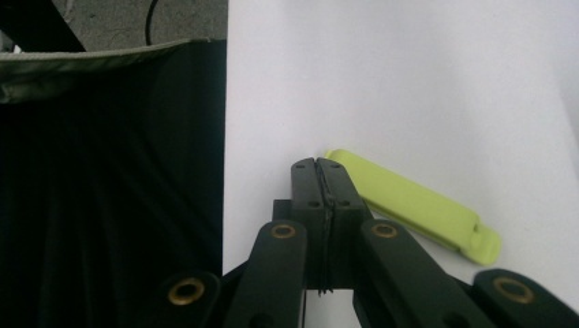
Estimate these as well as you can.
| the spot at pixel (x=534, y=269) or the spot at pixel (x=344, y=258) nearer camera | the spot at pixel (x=344, y=258) |
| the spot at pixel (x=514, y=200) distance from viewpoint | 109 mm |
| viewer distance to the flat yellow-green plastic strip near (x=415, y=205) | 99 mm |
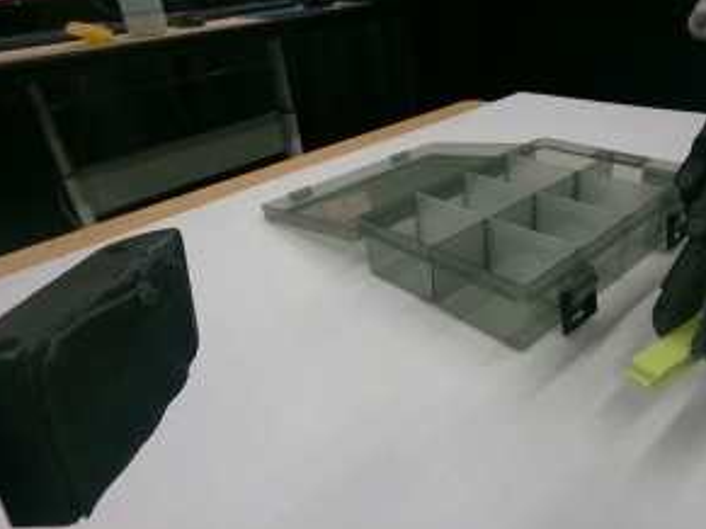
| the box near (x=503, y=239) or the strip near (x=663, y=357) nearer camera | the strip |
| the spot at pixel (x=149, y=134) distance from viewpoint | 1834 mm |
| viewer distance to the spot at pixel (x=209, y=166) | 1899 mm |
